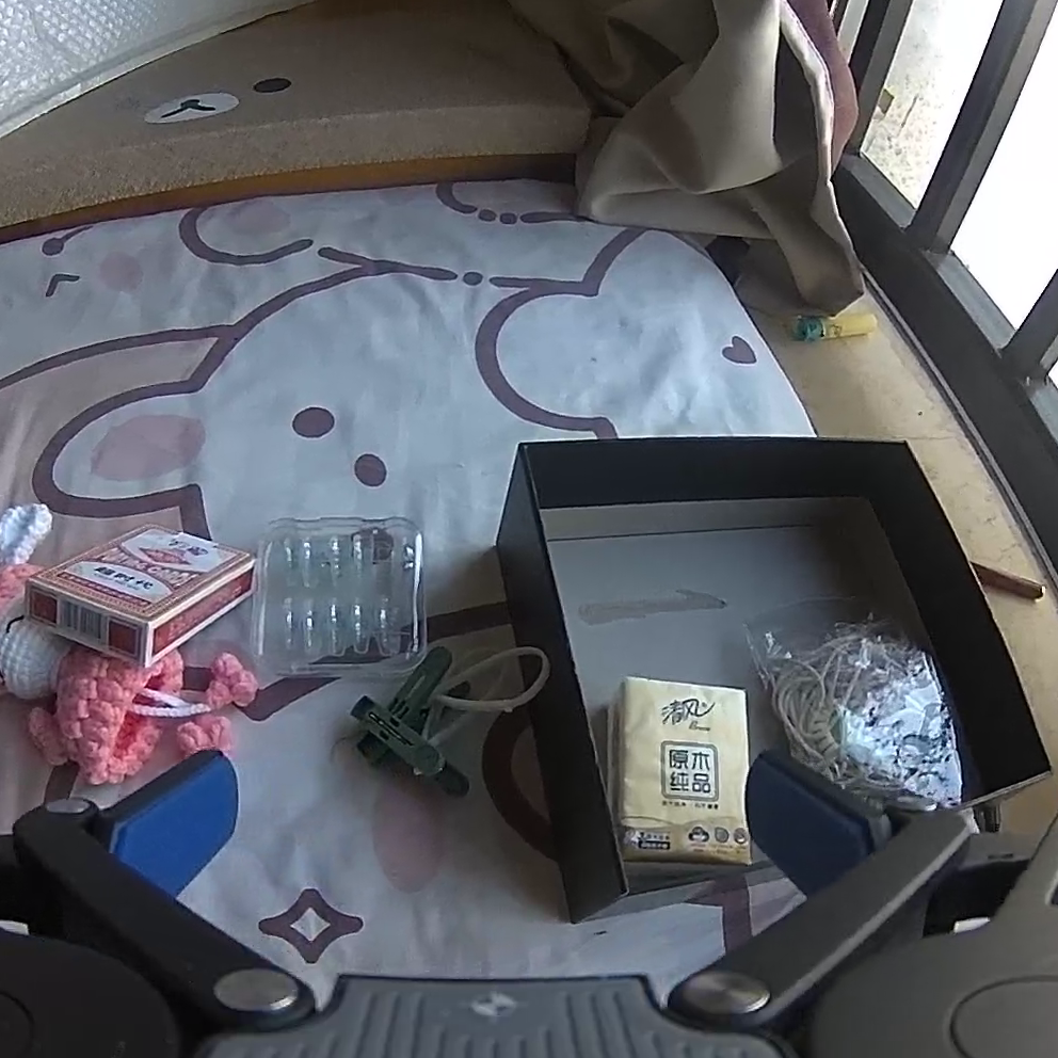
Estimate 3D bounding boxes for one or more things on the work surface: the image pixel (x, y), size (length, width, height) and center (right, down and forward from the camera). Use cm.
1. green plastic clip: [394, 734], [5.3, 3.8, 3.4], [-4.6, 7.5, 29.0] cm

